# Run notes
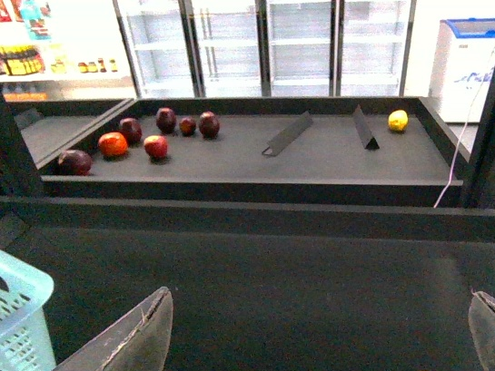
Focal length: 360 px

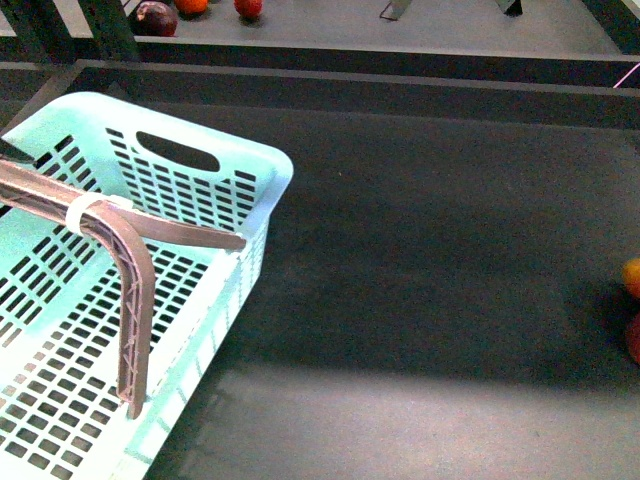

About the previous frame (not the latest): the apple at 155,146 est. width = 7.3 centimeters
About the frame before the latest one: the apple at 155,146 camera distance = 113.9 centimeters
